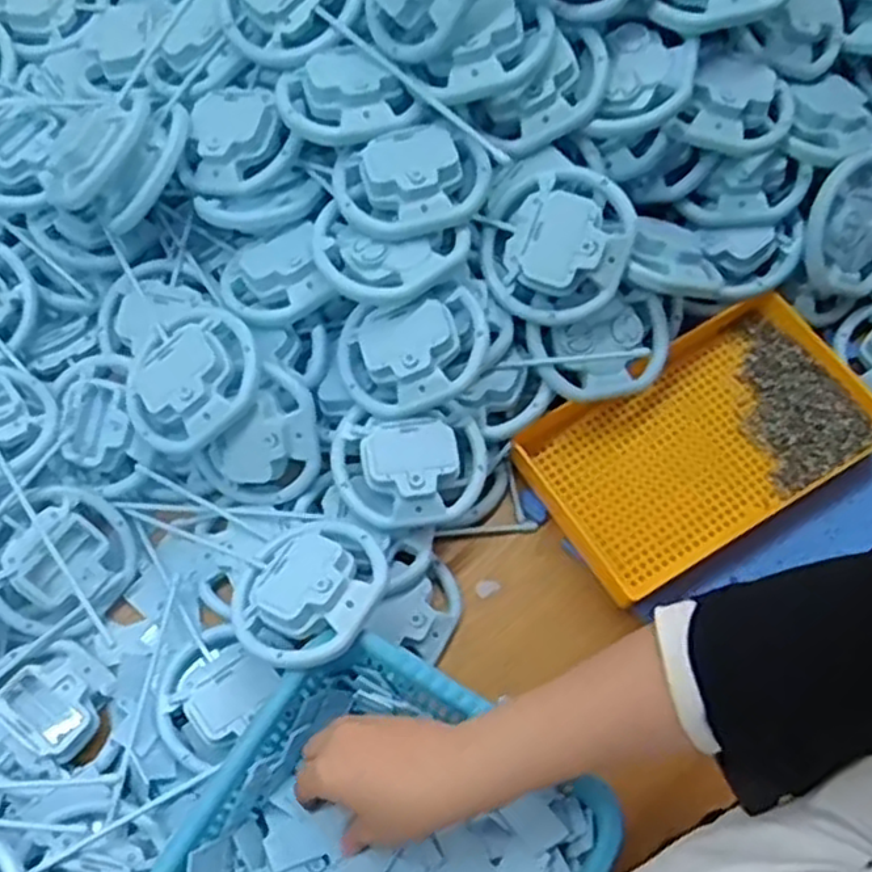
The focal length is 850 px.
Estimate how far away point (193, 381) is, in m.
0.575
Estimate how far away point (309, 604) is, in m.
0.534
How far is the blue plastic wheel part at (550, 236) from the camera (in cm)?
59.5
